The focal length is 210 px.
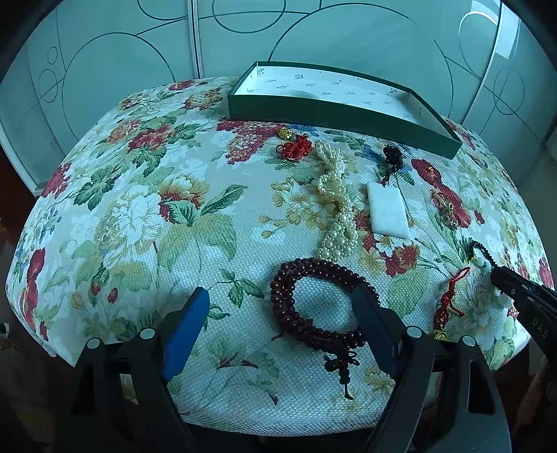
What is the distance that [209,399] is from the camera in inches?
3.54

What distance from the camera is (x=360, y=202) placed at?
172 mm

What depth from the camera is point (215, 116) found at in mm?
242

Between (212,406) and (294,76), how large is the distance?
483 millimetres

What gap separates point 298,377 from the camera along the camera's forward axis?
10.1cm

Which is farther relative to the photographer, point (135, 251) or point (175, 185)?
point (175, 185)

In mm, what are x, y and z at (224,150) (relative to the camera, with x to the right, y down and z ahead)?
(-57, -83, 200)

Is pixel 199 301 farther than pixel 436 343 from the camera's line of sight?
Yes

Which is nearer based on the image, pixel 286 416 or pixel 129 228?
pixel 286 416

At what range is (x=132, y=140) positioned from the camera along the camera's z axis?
0.718 feet

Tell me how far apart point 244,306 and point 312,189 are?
0.358ft

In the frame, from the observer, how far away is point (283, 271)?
12.9cm

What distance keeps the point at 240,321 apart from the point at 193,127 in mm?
233

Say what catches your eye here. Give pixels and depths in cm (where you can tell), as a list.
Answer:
- open green box [334, 101]
- dark tassel charm [392, 159]: 19.8 cm
- dark red bead bracelet [310, 331]
- white stone slab pendant [388, 209]: 16.4 cm
- pearl necklace [343, 223]

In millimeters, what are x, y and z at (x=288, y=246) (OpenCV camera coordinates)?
(5, 9, 147)

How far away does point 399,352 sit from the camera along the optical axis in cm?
6.3

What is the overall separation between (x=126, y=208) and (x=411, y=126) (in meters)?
0.331

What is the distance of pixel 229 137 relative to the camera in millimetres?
214
